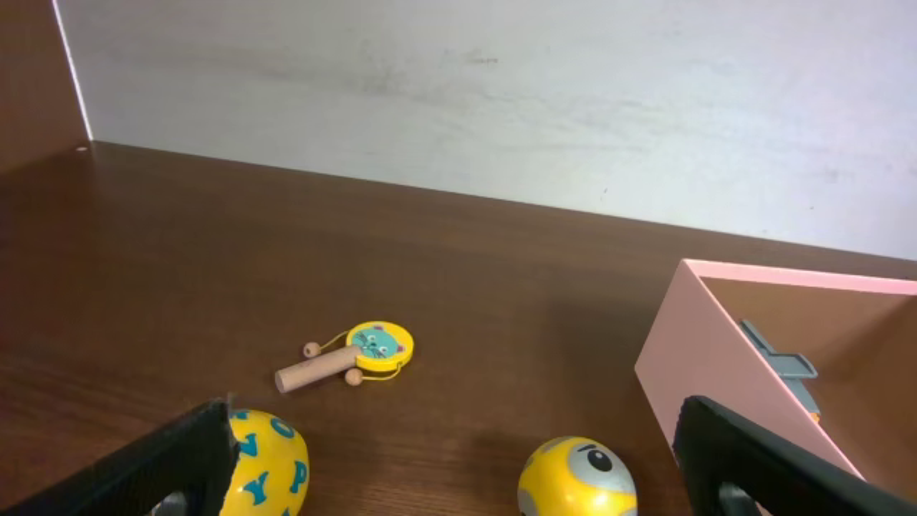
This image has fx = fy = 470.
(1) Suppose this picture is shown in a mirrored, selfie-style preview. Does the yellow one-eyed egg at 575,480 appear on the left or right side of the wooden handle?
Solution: Left.
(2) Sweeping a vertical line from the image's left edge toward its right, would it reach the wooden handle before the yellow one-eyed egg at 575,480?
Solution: Yes.
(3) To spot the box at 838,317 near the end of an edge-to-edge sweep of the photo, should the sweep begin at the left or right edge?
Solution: Left.
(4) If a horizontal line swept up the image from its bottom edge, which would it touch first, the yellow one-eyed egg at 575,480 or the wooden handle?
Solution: The yellow one-eyed egg.
